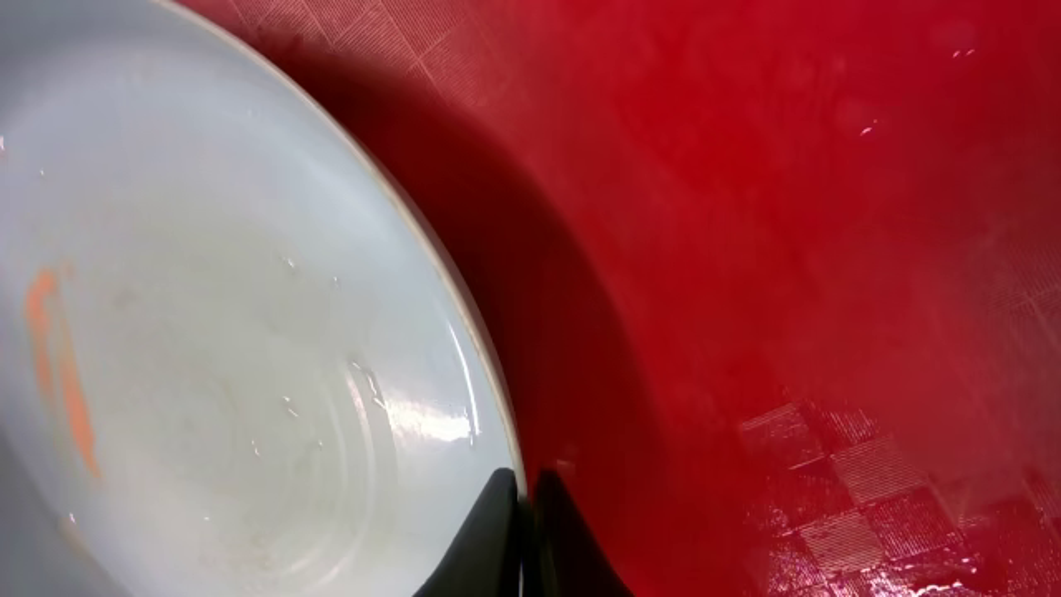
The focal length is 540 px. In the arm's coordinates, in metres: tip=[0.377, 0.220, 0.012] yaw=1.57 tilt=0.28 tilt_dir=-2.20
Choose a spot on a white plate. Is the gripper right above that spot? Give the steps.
White plate: at (256, 425)
Spot straight below the gripper: (545, 442)
Offset right in the picture ≈ -0.065 m
Offset up in the picture ≈ -0.002 m
Picture right, in the arm's axes = (cos(yaw), sin(yaw)) = (cos(1.57), sin(1.57)) = (0.001, 1.000)
Picture up, in the arm's axes = (-sin(yaw), cos(yaw)) = (-1.000, 0.001)
Move = offset right × picture right + offset up × picture up = -0.065 × (0.001, 1.000) + (-0.002) × (-1.000, 0.001) = (0.002, -0.065) m
Target = tip + move = (0.377, 0.220) + (0.002, -0.065) = (0.379, 0.155) m
Length of the move = √(0.002² + (-0.065)²) = 0.065 m
Lined up (within 0.02 m)? 0.065 ≥ 0.02, so no
